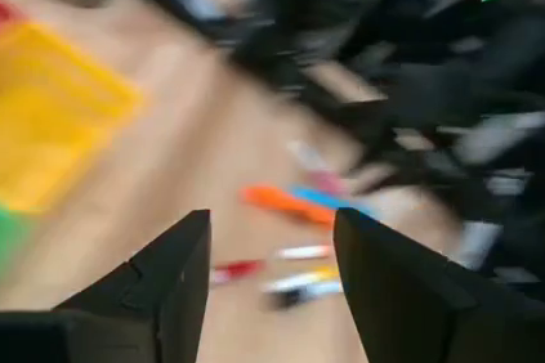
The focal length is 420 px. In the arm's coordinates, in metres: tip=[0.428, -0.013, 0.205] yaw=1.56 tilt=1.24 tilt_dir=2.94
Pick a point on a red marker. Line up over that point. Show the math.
Red marker: pixel (231, 270)
Spot straight below the gripper: below the picture
Gap right in the picture ≈ 0.092 m
Gap up in the picture ≈ 0.133 m
Picture right, in the arm's axes = (cos(yaw), sin(yaw)) = (cos(1.56), sin(1.56)) = (0.011, 1.000)
Picture up, in the arm's axes = (-sin(yaw), cos(yaw)) = (-1.000, 0.011)
Move = gap right × picture right + gap up × picture up = 0.092 × (0.011, 1.000) + 0.133 × (-1.000, 0.011) = (-0.132, 0.093) m
Target = tip + move = (0.428, -0.013) + (-0.132, 0.093) = (0.296, 0.080) m
Length of the move = √((-0.132)² + 0.093²) = 0.161 m
Lined up before moving (within 0.02 m)? 0.161 ≥ 0.02, so no
